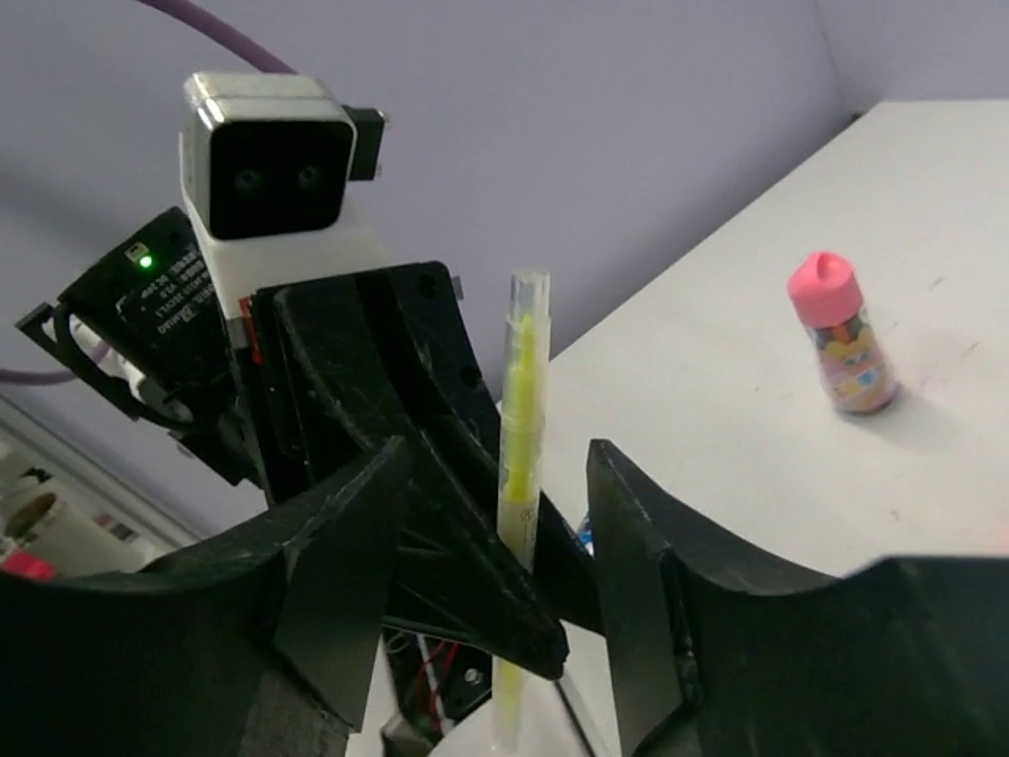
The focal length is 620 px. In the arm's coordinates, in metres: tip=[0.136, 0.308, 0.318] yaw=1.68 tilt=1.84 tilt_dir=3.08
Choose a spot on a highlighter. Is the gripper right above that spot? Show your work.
Highlighter: at (521, 402)
Where the gripper would land: (535, 502)
Gap right in the image ≈ 0.016 m, ignoring height (the point only appears left of the landing spot because of the viewpoint)
Gap up in the image ≈ -0.005 m, ignoring height (the point only appears above the landing spot because of the viewpoint)
Image right, in the arm's axes = (cos(yaw), sin(yaw)) = (cos(1.68), sin(1.68)) = (-0.109, 0.994)
Image up, in the arm's axes = (-sin(yaw), cos(yaw)) = (-0.994, -0.109)
Move = gap right × image right + gap up × image up = 0.016 × (-0.109, 0.994) + (-0.005) × (-0.994, -0.109) = (0.003, 0.016) m
New position = tip + move = (0.136, 0.308) + (0.003, 0.016) = (0.139, 0.324) m
Length of the move = √(0.003² + 0.016²) = 0.016 m
Lined up (within 0.02 m)? 0.016 < 0.02, so yes
